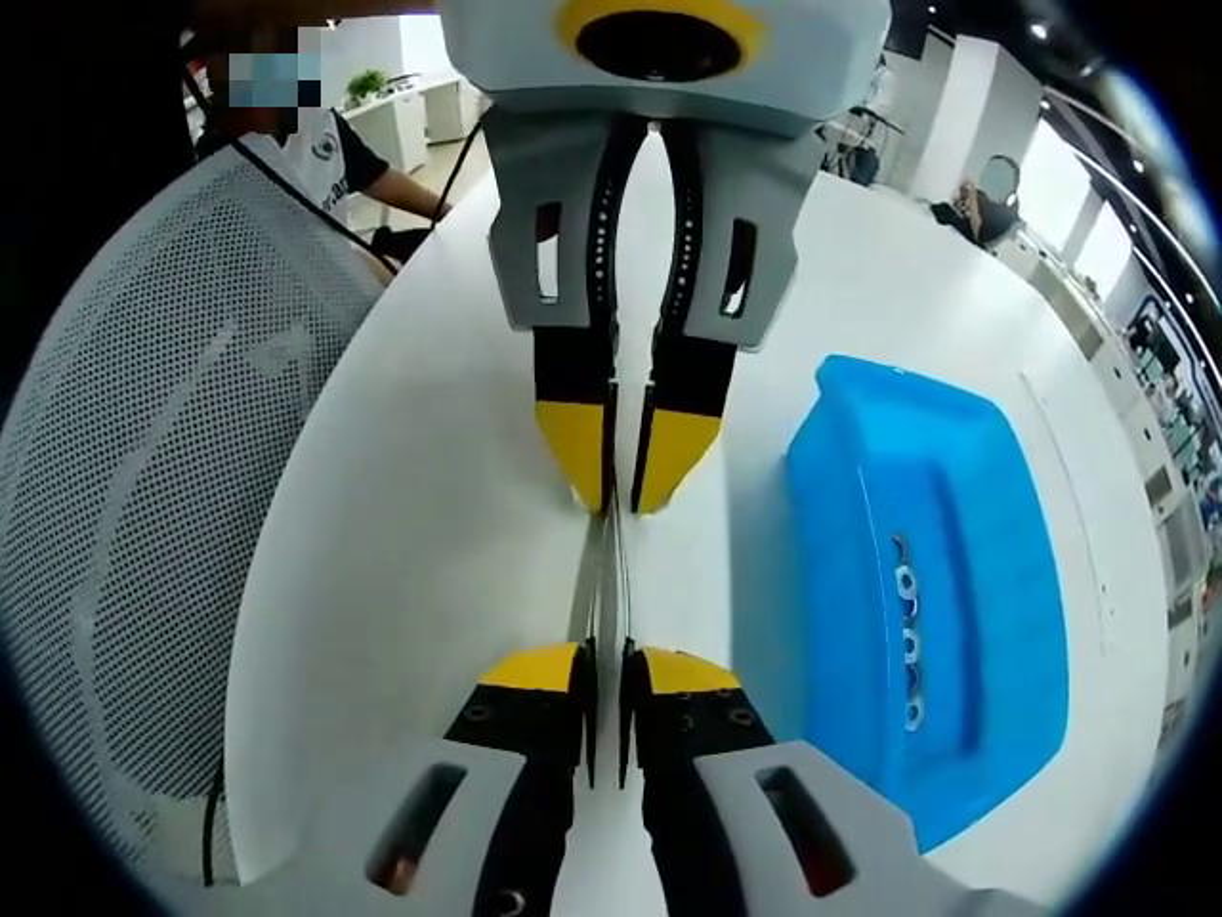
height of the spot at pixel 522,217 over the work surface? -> Measured up from the work surface, the spot at pixel 522,217 is at 9.3 cm.
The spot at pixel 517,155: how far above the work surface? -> The spot at pixel 517,155 is 10.9 cm above the work surface.
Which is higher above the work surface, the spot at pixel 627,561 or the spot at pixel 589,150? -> The one that's higher is the spot at pixel 589,150.
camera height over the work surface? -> The camera is 13.7 cm above the work surface.
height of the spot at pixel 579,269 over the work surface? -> Relative to the work surface, the height of the spot at pixel 579,269 is 8.1 cm.
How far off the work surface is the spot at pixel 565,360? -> Measured up from the work surface, the spot at pixel 565,360 is at 5.8 cm.
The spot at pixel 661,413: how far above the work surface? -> Relative to the work surface, the height of the spot at pixel 661,413 is 4.8 cm.
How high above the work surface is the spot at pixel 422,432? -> The spot at pixel 422,432 is 0.0 cm above the work surface.
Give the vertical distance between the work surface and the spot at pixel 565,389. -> The spot at pixel 565,389 is 5.1 cm above the work surface.
